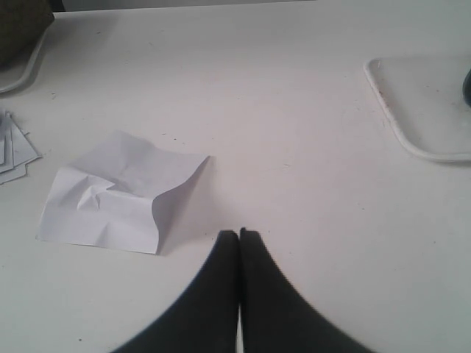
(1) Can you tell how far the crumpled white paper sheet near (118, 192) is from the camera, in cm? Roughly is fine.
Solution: Around 29 centimeters.
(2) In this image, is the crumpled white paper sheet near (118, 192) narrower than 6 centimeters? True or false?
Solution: false
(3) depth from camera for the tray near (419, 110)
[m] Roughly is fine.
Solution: I'd say 0.39 meters.
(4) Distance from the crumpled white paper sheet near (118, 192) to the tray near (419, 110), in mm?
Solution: Around 319 millimeters, point to point.
